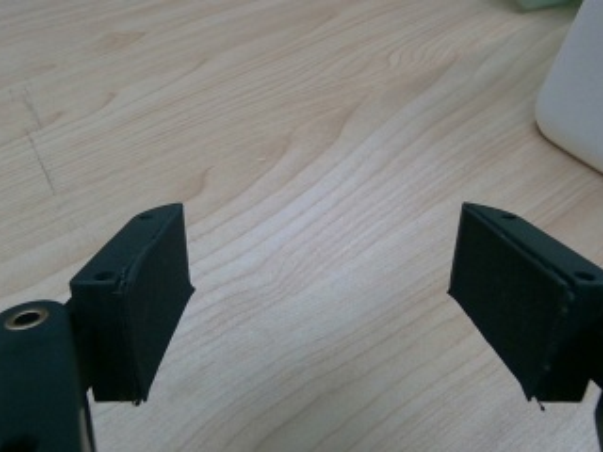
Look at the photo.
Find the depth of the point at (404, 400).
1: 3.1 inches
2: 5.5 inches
2
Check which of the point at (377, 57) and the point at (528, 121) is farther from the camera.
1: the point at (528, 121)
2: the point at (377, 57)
2
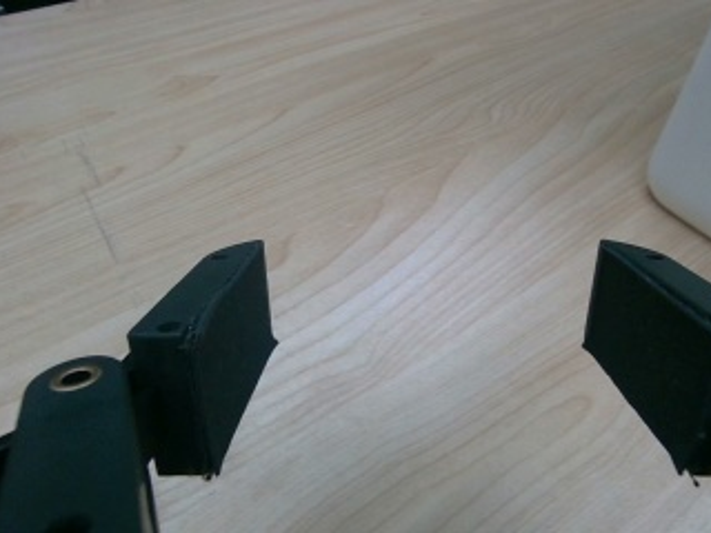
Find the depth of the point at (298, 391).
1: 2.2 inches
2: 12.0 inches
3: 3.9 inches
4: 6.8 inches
4
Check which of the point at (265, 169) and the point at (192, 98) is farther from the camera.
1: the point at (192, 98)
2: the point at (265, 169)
1
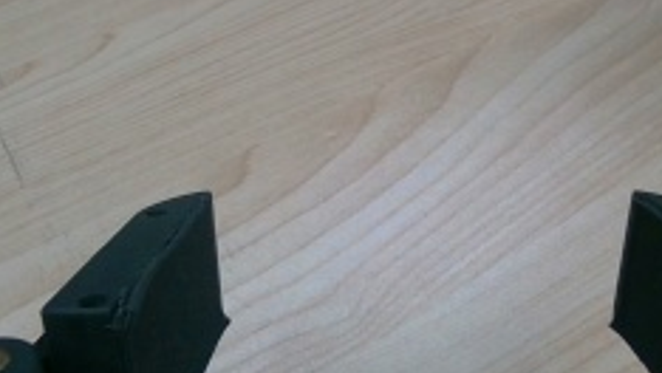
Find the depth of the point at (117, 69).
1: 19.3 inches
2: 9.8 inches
2
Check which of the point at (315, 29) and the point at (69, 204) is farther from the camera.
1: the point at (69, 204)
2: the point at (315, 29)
2
